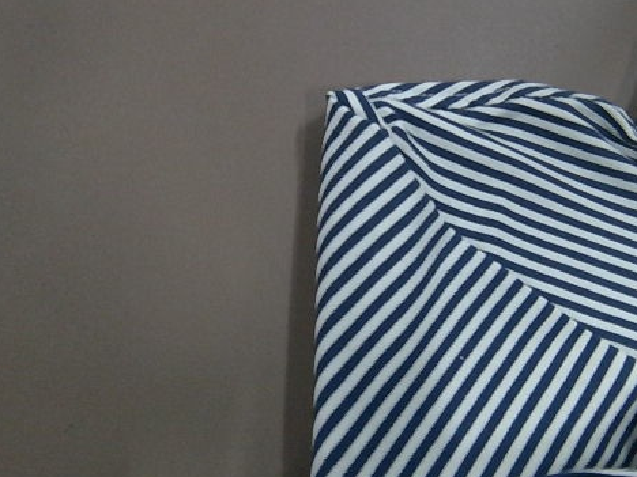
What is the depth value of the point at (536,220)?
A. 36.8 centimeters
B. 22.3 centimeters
B.
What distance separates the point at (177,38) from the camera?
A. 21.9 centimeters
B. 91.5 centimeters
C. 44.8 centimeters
A.
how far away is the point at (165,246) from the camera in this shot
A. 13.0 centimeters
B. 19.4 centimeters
B.
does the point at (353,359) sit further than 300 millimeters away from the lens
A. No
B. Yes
A.
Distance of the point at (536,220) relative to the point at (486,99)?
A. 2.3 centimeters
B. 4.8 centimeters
B.
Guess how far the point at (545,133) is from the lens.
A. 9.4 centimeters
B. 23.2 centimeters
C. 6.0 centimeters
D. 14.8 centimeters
B.
